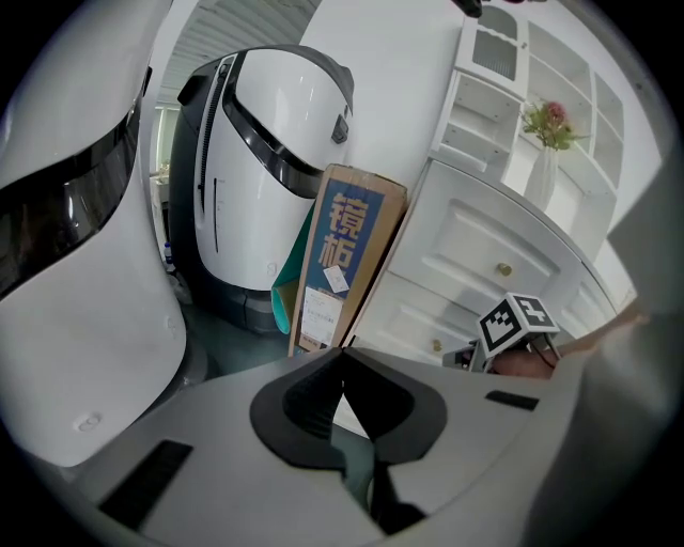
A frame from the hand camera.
Point (311, 322) — depth? Answer: 446 millimetres
Tell me the distance between the camera and point (328, 227). Answer: 310 millimetres
How much farther from the camera is point (279, 255) than point (265, 217)? Answer: 77 millimetres
Along the viewing direction, how far away is point (451, 333)? Answer: 322 millimetres
What distance is there between point (279, 255) and point (364, 241)? Answer: 313 millimetres
Which is closer: point (224, 246), point (364, 241)? Answer: Point (364, 241)
Find the real distance, not the image one, between point (224, 246) and point (265, 217). Answer: 175 millimetres
